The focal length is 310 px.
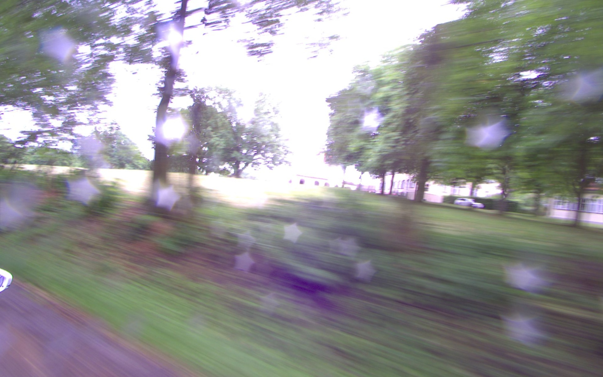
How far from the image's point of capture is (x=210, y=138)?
76226 mm

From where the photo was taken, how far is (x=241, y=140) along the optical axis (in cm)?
6949

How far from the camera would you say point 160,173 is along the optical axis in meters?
6.15

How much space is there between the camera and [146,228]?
6.37m

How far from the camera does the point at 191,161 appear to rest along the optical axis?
19.8 feet

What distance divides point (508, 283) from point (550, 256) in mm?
1096

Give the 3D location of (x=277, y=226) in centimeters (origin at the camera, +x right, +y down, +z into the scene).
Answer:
(-49, 56, 601)

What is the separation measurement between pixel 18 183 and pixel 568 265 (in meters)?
15.9

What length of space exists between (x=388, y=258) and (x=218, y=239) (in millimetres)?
3157

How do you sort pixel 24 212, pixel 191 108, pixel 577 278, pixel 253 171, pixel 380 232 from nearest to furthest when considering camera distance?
pixel 577 278 < pixel 380 232 < pixel 191 108 < pixel 24 212 < pixel 253 171

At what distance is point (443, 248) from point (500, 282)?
0.95 m

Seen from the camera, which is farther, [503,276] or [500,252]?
[500,252]

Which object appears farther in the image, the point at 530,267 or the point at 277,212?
the point at 277,212

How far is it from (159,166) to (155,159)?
6.8 inches

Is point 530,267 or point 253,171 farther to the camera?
point 253,171

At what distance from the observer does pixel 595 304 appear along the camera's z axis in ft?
11.1

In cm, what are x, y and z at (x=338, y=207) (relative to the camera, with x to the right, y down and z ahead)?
(69, 20, 605)

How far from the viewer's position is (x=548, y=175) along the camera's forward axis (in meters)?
22.9

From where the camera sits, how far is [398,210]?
4.70 meters

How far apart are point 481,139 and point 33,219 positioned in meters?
10.8

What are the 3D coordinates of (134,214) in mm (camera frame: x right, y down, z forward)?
(-3962, 387, 7277)

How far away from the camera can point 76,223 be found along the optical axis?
7682mm

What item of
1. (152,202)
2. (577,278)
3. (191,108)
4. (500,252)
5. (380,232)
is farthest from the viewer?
(152,202)
